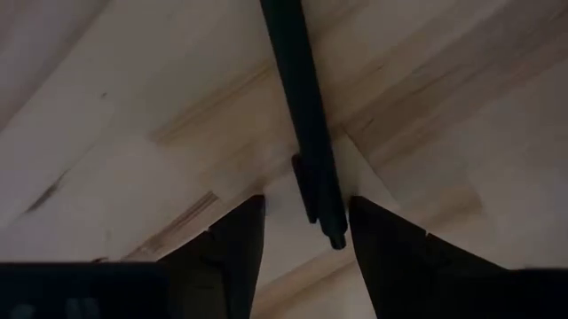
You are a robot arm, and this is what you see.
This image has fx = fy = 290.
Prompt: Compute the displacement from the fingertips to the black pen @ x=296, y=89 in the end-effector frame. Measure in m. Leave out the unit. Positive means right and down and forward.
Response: (-0.007, -0.047, -0.017)

